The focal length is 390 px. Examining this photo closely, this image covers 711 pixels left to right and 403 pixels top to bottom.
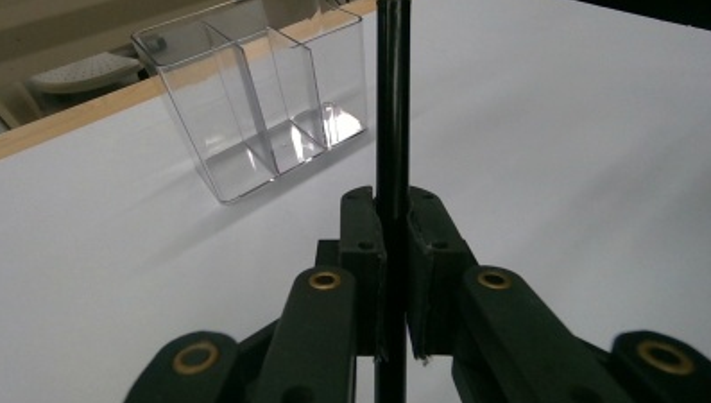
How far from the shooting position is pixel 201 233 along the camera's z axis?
24.4cm

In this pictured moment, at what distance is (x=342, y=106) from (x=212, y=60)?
10.0cm

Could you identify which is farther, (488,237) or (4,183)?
(4,183)

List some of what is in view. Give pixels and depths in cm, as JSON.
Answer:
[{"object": "makeup brush", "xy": [393, 117], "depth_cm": 7.8}]

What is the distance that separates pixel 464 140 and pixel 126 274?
241 mm

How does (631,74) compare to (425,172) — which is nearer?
(425,172)

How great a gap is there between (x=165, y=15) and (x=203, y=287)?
1336 mm

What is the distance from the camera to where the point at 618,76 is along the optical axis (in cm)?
33.1

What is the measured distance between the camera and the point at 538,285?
0.659 feet

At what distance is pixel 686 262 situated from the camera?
0.667 feet

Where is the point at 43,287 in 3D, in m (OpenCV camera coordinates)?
(-0.184, 0.051, 0.223)

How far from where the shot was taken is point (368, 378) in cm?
17.5

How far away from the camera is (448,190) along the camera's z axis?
253 millimetres

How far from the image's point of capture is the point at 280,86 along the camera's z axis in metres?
0.23

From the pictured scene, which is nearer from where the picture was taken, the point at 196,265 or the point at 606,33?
the point at 196,265

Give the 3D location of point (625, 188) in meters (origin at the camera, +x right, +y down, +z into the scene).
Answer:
(0.167, -0.008, 0.242)

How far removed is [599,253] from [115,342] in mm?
259

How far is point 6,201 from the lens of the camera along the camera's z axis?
0.916ft
